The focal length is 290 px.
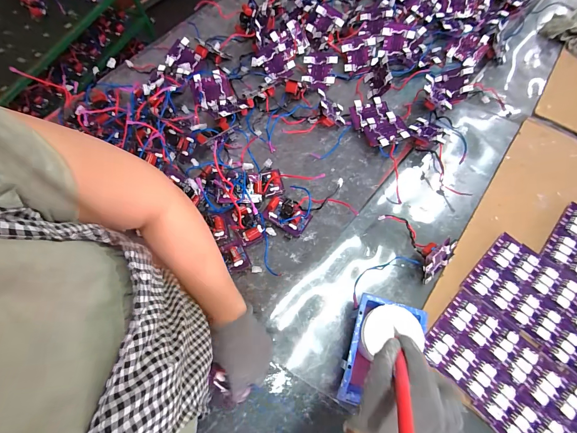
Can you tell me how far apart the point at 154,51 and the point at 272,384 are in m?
0.91

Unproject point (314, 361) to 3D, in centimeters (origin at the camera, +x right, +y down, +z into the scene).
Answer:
(4.9, 27.4, 54.6)

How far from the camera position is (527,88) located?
0.75 metres

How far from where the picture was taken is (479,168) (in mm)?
680

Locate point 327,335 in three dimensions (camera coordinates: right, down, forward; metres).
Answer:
(0.075, 0.231, 0.562)

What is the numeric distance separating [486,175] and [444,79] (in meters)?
0.28

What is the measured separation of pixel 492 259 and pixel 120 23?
1.54 m

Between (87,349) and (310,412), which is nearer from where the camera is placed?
(87,349)

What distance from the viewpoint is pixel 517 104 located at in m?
0.75

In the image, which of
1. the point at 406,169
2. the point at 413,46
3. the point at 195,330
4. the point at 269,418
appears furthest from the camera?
the point at 413,46

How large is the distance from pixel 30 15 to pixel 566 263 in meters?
1.71

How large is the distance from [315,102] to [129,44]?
1079mm

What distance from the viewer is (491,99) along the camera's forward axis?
29.94 inches

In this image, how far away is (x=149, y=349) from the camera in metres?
0.25

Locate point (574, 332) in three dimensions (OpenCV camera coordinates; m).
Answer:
(0.526, 0.213, 0.533)

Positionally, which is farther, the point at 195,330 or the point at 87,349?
the point at 195,330

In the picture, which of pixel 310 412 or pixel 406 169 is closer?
pixel 310 412

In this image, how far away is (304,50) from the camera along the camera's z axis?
80.0 centimetres

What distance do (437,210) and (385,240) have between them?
148mm

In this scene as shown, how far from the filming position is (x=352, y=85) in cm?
78.2

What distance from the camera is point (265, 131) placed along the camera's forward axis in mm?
721

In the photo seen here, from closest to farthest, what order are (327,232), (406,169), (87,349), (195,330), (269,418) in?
(87,349), (195,330), (269,418), (327,232), (406,169)

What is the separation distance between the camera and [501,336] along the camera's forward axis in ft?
1.75
